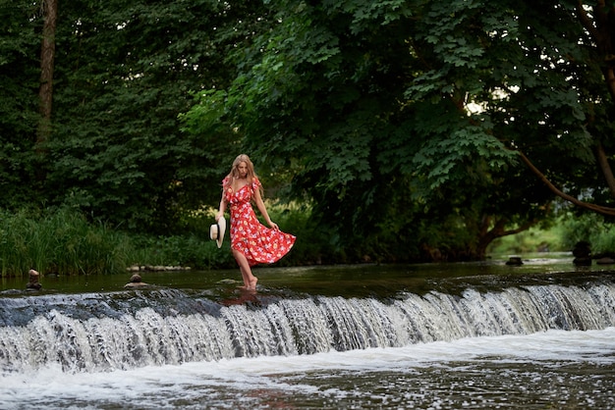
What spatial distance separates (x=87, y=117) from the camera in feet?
87.7

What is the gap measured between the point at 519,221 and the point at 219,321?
1440 centimetres

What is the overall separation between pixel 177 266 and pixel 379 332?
34.0 ft

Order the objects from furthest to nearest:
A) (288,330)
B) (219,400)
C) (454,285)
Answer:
(454,285), (288,330), (219,400)

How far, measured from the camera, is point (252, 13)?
90.8 ft

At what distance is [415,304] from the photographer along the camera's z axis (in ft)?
45.0

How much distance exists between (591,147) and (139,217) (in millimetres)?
11742

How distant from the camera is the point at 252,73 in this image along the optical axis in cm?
1936

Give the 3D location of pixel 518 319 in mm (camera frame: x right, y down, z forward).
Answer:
(2990, 1624, 14422)

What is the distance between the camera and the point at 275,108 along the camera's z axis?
61.1 feet

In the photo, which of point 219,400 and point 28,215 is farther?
point 28,215

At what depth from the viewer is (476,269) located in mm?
21734

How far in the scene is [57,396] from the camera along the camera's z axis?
898cm

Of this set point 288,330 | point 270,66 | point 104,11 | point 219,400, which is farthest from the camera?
point 104,11

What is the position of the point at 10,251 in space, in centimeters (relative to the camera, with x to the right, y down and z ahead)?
(-523, 82, 1789)

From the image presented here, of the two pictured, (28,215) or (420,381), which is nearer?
(420,381)

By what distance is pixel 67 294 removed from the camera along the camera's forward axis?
11.7 meters

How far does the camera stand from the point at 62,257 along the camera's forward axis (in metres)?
18.9

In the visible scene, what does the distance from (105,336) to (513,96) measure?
401 inches

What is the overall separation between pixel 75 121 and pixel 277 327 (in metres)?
16.0

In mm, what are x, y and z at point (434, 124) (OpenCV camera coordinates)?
(2149, -1369, 17172)

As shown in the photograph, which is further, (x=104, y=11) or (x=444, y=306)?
(x=104, y=11)

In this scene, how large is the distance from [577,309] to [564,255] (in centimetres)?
1731
